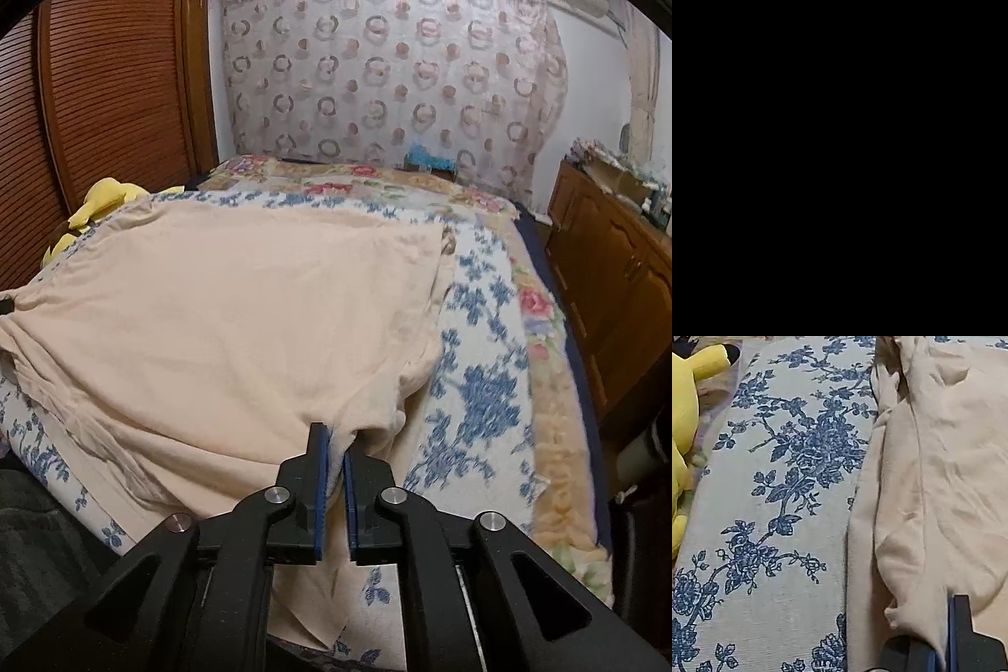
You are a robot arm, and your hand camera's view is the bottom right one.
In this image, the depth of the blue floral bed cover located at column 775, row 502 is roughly 0.21 m.
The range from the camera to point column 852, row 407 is 0.27 m.
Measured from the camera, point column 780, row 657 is 0.14 m away.
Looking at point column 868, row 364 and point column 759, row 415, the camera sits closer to point column 759, row 415.
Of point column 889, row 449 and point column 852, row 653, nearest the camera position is point column 852, row 653.
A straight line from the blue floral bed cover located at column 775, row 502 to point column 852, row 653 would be 0.10 m long.
